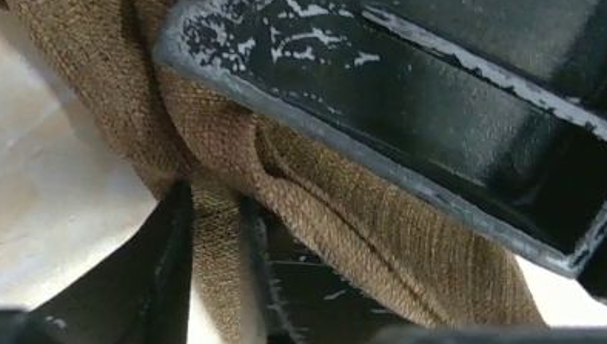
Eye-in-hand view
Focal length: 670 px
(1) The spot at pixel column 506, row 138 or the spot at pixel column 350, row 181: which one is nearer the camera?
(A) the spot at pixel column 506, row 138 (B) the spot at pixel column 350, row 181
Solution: A
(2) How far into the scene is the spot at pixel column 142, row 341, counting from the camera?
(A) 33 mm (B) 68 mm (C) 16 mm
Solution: B
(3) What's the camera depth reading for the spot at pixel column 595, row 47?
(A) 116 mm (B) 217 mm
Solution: A
